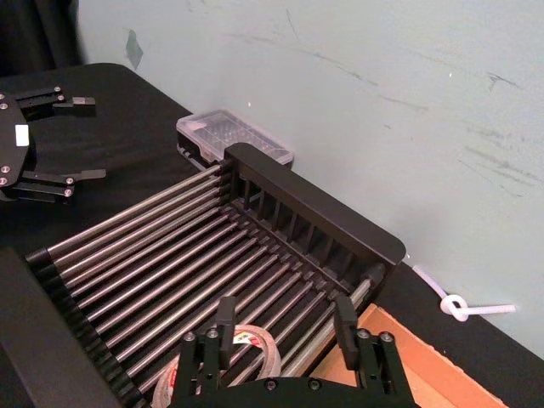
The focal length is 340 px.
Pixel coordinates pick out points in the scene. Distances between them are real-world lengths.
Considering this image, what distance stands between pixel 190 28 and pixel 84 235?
0.38 metres

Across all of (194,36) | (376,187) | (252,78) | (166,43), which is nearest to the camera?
(376,187)

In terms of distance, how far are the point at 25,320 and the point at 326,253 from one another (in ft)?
0.80

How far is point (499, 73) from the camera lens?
25.4 cm

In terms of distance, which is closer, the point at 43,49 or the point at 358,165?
the point at 358,165

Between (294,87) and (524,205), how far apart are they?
0.27 metres

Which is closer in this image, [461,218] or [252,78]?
[461,218]

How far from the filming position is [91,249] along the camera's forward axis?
29.0 centimetres

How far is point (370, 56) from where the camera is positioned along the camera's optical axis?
32.3cm

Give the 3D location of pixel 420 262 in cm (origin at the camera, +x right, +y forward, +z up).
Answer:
(16.7, 38.0, -6.1)

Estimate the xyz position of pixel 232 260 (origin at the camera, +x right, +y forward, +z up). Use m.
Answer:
(-0.044, 0.355, -0.055)

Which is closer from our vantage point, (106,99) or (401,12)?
(401,12)

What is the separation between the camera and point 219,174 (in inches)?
14.74

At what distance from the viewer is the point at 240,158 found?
36.1 centimetres

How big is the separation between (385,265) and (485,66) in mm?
176

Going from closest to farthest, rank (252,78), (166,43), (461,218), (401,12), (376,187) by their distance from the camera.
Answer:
1. (401,12)
2. (461,218)
3. (376,187)
4. (252,78)
5. (166,43)

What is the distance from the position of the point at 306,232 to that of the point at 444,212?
0.14 meters

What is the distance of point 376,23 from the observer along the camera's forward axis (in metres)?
0.31

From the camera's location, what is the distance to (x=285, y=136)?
0.46 m

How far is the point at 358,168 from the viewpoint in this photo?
1.281 ft

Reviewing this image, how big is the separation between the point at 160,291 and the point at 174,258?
0.05m

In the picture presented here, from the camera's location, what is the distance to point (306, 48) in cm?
37.3

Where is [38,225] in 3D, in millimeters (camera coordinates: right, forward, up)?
(-264, 371, -19)
